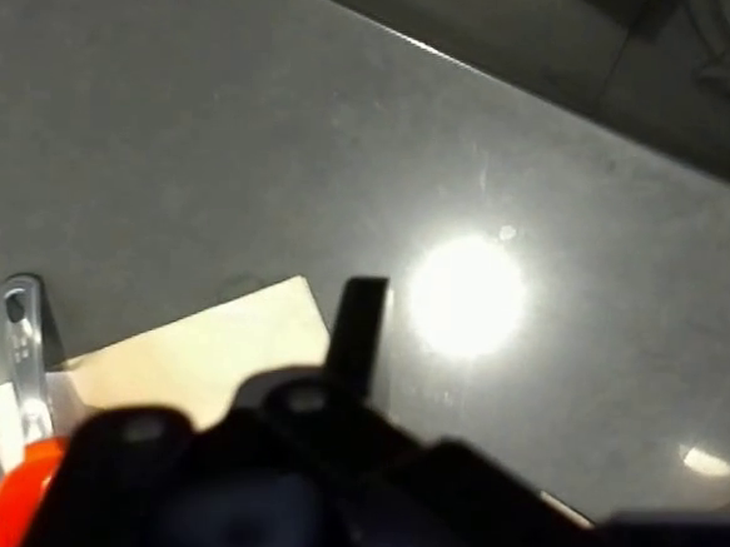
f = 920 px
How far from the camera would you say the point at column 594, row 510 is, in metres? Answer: 0.402 m
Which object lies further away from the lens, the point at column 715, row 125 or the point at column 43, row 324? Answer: the point at column 715, row 125
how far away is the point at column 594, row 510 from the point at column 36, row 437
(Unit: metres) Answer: 0.240 m
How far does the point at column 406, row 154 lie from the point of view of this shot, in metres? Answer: 0.376 m
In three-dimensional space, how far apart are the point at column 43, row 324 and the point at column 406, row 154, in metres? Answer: 0.174 m
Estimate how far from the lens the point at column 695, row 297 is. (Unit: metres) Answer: 0.371 m
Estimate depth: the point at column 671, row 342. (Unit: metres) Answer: 0.377 m
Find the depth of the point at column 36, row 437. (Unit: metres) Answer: 0.410 m
